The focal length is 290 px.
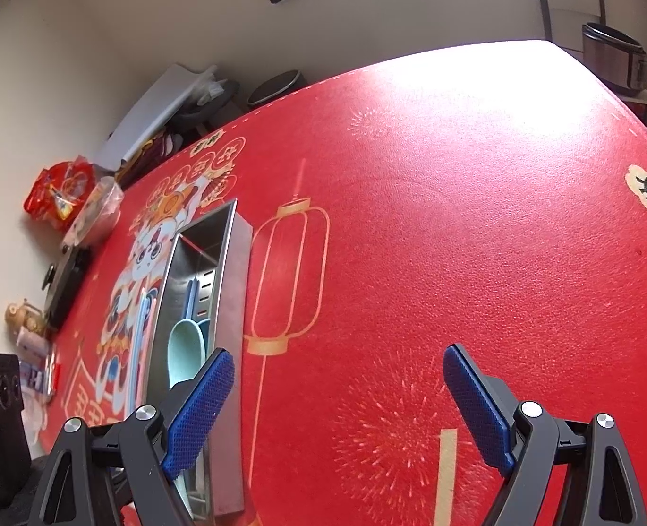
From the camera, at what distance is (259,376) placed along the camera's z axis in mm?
209

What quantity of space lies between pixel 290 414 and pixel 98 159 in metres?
1.21

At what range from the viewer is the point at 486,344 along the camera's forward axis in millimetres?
150

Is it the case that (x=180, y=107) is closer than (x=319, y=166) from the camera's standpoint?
No

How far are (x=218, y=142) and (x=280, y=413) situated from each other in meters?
0.51

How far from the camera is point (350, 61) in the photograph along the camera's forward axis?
0.98 meters

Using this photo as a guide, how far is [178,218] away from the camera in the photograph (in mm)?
416

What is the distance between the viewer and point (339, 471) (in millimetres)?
147

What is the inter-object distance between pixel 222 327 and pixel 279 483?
0.406 ft

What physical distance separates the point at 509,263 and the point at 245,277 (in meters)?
0.22

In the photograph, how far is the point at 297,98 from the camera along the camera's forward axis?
18.03 inches

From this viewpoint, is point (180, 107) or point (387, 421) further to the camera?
point (180, 107)

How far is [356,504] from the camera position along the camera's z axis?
0.13m

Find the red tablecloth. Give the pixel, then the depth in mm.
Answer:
(435, 188), 226 mm

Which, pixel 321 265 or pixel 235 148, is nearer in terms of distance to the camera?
pixel 321 265

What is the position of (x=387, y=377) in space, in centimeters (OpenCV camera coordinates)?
(3.9, 7.1, 16.8)

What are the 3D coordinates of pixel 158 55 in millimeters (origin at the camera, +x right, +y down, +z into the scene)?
(-779, -975, 941)

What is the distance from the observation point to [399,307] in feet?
0.62
